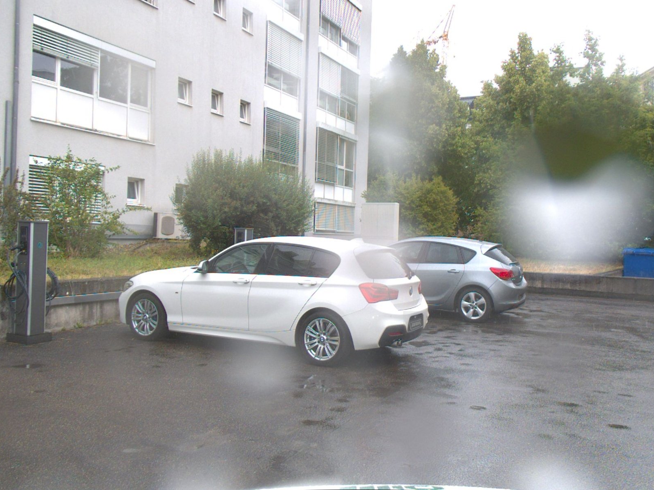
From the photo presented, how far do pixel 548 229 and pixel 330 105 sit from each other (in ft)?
38.5

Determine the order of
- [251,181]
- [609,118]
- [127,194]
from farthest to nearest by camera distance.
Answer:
1. [609,118]
2. [127,194]
3. [251,181]

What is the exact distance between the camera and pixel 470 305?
475 inches

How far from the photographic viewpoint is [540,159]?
25684 millimetres

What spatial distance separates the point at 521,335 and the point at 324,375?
14.2 ft

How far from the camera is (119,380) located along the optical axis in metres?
6.75

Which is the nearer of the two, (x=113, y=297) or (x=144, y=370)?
(x=144, y=370)

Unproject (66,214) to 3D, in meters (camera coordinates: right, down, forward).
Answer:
(-5.32, -0.59, 13.77)

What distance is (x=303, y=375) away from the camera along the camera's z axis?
7418 mm

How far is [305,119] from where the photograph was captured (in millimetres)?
27497

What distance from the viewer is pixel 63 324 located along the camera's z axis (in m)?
9.38

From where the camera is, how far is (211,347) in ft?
28.1

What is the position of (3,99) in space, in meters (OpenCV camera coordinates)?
(-7.06, -3.04, 14.75)

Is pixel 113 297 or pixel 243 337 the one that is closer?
pixel 243 337

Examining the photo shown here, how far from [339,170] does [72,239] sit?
17.8 m

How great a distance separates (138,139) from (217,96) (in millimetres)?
4280

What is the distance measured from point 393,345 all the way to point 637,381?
274 centimetres

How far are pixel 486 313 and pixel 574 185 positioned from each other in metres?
13.9

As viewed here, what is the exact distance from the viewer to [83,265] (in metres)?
12.3

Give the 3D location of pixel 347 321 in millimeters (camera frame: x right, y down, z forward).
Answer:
(240, 840, 7588)

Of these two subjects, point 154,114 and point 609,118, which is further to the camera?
point 609,118

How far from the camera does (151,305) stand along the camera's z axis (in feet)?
29.3

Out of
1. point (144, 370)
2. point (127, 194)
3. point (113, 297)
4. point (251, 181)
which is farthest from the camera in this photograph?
point (127, 194)
